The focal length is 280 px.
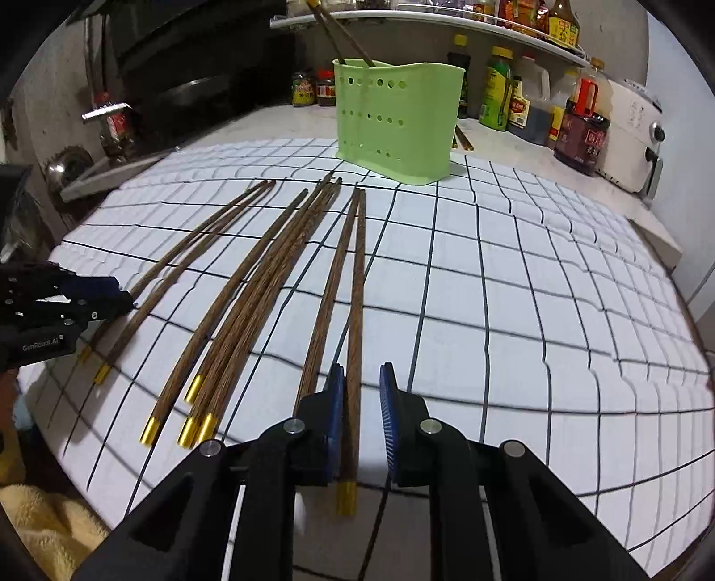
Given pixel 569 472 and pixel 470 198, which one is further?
pixel 470 198

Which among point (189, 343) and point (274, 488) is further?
point (189, 343)

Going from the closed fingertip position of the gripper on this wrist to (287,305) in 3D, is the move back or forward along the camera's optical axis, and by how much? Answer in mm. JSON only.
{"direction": "forward", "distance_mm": 31}

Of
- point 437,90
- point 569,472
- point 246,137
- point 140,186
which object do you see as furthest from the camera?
point 246,137

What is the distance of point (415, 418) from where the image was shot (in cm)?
7.9

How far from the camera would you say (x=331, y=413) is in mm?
82

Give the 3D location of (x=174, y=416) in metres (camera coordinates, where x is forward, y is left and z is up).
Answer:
(0.112, 0.099, -0.059)

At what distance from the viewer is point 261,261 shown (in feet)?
0.597

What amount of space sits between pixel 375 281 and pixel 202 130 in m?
0.700

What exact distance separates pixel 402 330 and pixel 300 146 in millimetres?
346

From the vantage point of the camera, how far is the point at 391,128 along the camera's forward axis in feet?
0.787

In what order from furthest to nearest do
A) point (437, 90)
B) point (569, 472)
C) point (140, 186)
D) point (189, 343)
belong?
point (140, 186) → point (437, 90) → point (189, 343) → point (569, 472)

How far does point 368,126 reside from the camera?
0.260 metres

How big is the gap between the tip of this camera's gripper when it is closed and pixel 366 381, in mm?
3

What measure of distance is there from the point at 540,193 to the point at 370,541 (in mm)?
395

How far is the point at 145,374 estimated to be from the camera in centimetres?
12.6

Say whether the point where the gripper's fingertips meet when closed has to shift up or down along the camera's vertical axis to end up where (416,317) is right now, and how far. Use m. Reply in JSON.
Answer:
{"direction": "up", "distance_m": 0.029}

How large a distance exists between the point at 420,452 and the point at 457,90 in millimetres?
310

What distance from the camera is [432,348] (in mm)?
142

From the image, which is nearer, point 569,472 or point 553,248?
point 569,472

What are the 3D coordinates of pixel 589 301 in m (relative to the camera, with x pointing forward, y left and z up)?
(0.165, -0.184, 0.004)

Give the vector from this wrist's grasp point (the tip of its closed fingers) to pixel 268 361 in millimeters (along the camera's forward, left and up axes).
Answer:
(7, 49, 7)

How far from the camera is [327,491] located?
97 millimetres

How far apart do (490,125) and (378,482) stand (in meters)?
0.768

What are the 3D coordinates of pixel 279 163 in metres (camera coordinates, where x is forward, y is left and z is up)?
(0.310, 0.105, 0.183)

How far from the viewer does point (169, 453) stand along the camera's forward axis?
3.91 inches

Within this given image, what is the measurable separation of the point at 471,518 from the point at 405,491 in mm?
68
